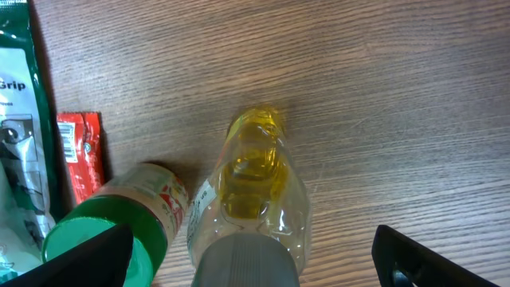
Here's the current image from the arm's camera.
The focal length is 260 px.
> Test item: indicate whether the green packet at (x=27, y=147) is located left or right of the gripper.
Left.
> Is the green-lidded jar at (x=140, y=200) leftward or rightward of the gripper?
Left.
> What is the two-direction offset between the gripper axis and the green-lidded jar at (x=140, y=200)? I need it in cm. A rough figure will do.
Left: 7 cm; down: 3 cm.
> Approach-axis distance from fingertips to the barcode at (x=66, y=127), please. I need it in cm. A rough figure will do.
12 cm.
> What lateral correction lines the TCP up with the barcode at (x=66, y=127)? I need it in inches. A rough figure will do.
Left: 6 in.
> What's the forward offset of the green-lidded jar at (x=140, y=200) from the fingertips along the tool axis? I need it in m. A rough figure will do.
0.06 m.
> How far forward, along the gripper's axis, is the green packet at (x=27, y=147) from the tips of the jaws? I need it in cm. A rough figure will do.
11 cm.
